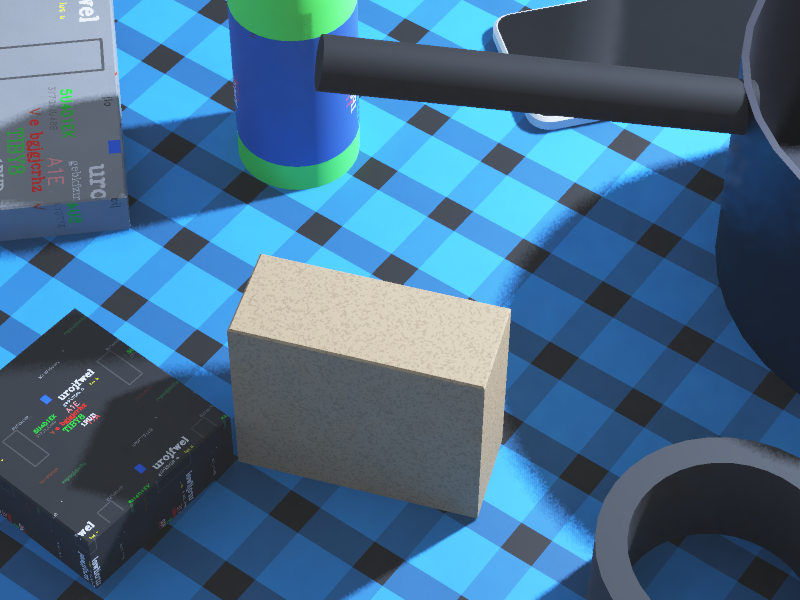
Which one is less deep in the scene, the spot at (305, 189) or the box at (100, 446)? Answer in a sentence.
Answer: The box at (100, 446) is nearer the lens.
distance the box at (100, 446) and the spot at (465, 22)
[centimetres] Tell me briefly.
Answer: Roughly 31.0 cm in a straight line.
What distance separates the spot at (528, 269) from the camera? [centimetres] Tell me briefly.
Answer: About 93.7 cm.
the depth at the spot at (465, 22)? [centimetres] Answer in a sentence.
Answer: It's about 103.5 cm away.
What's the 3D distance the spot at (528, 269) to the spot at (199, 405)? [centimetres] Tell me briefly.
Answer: Looks like 16.9 cm.
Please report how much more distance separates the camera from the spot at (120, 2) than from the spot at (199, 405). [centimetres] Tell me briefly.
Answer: 19.3 cm farther.
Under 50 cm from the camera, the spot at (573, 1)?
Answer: no
